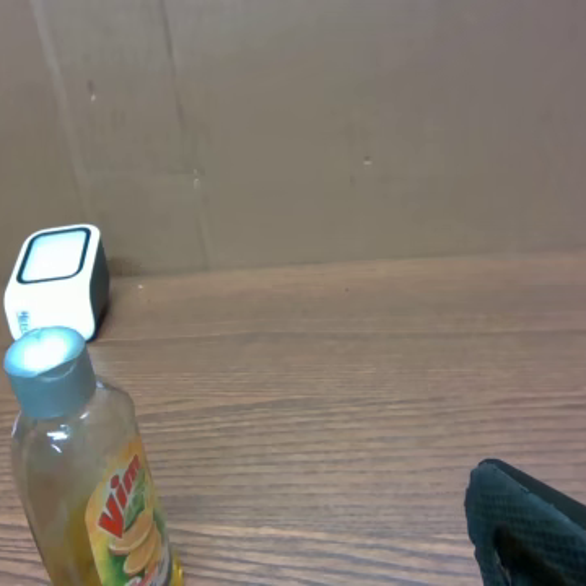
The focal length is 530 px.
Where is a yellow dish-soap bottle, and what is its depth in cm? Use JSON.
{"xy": [95, 513], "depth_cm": 21.7}
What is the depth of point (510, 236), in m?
0.574
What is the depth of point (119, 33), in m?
0.555
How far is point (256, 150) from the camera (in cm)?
58.4
